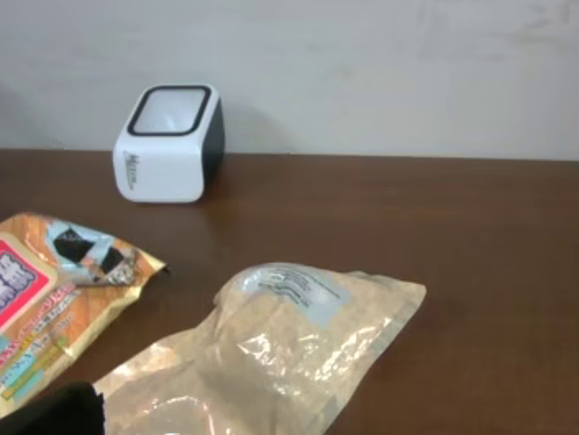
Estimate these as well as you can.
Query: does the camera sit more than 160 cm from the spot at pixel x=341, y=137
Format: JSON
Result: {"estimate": false}
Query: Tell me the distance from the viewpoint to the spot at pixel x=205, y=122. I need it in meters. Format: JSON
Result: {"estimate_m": 0.550}
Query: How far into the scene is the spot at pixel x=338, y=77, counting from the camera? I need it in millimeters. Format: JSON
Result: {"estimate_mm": 590}
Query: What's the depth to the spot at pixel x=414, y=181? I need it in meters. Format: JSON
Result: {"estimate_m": 0.558}
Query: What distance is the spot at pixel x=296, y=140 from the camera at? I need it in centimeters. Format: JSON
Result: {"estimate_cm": 64.1}
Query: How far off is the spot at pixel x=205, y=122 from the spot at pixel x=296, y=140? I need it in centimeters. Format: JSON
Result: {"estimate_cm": 12.9}
